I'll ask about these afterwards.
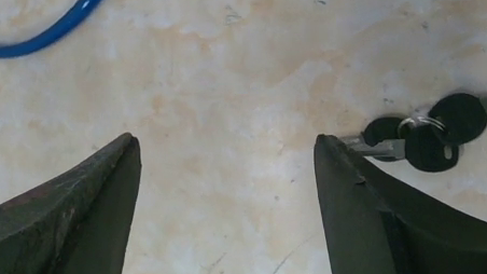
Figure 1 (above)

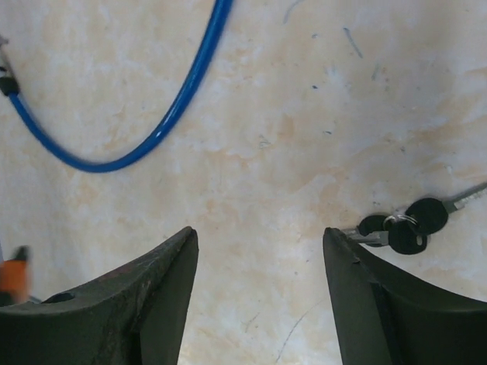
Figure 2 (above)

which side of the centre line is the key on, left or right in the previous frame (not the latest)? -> Right.
